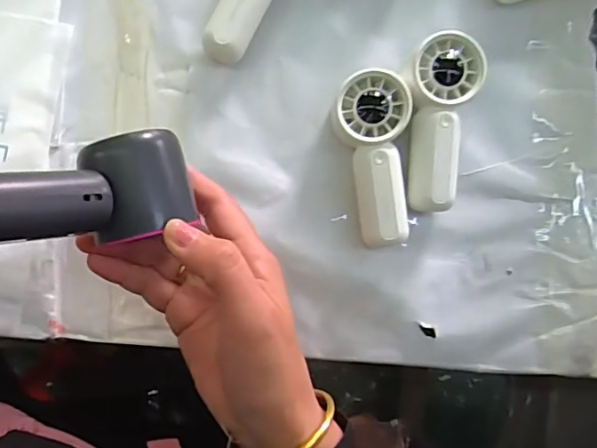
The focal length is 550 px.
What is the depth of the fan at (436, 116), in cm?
35.8
